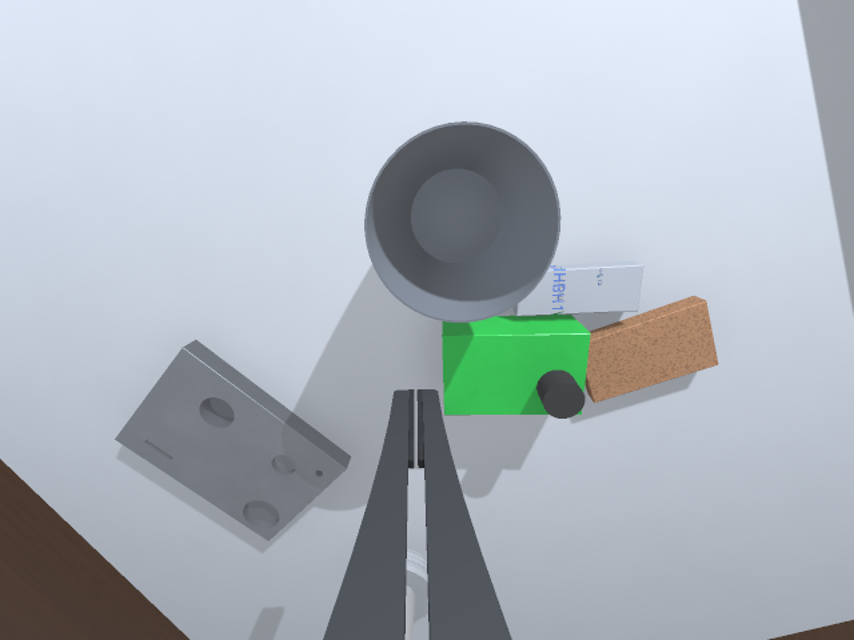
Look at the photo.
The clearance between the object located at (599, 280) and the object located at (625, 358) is 0.011m.
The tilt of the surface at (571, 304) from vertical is 90 degrees.
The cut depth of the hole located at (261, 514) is 0.008m.
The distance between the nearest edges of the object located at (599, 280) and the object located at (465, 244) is 0.021m.
